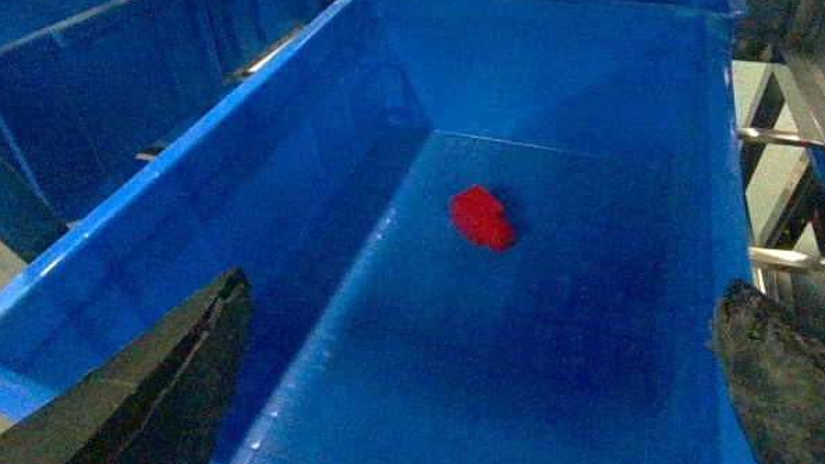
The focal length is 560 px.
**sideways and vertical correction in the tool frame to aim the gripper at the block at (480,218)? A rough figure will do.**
1 inch right, then 8 inches down

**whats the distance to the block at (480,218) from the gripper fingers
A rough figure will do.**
approx. 15 inches

